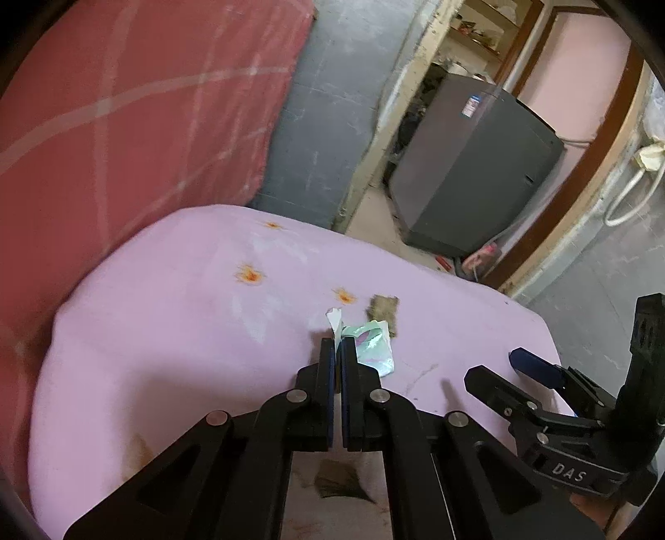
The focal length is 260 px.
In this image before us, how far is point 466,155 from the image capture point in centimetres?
80.3

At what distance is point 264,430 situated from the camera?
6.1cm

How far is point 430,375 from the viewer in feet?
0.49

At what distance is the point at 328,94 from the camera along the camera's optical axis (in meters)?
0.42

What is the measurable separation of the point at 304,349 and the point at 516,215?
1283mm

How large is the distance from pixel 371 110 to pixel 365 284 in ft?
1.47

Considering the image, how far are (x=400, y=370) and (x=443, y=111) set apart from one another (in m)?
1.23

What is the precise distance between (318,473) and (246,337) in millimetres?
74

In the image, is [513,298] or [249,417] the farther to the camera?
[513,298]

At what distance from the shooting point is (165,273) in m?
0.13

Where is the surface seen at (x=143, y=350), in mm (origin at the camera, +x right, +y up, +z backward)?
(-91, -34, -93)

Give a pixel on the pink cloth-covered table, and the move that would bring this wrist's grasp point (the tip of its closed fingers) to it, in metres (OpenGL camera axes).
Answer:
(166, 353), offset (-0.078, 0.000, 0.033)

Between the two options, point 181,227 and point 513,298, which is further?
point 513,298

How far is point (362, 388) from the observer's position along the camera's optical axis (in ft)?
0.28

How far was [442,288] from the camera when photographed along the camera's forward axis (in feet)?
0.70

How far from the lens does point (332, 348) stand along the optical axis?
11.2cm

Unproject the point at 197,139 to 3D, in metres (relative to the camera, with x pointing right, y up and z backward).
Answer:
(-0.128, 0.132, -0.188)

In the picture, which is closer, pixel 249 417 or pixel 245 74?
pixel 249 417

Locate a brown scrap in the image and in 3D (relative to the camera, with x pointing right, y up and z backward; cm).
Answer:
[383,309], at (3.4, -2.0, -17.1)

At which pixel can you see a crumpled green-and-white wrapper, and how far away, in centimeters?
[372, 347], 14.1 centimeters
